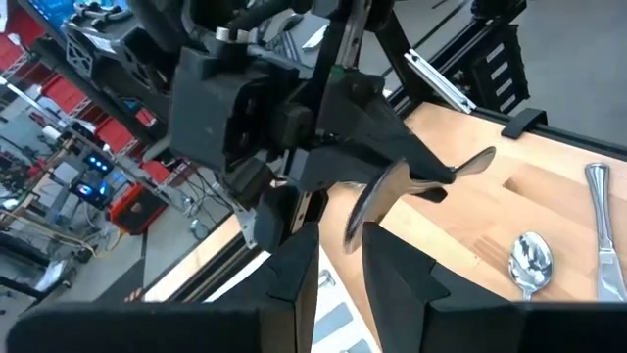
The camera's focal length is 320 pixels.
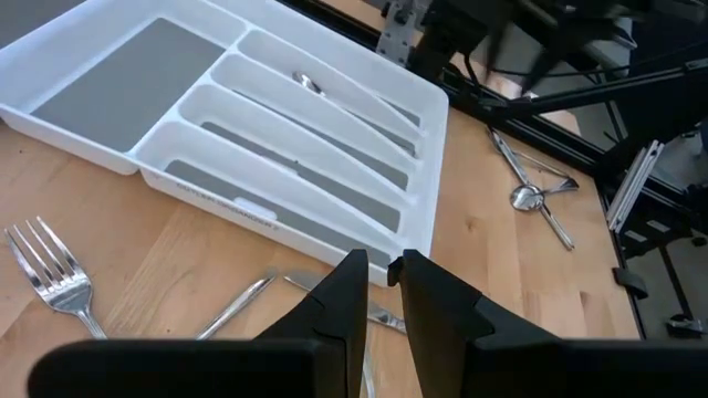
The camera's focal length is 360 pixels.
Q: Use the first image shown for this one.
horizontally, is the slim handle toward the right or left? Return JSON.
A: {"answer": "right"}
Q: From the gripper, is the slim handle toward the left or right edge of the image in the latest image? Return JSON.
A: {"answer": "left"}
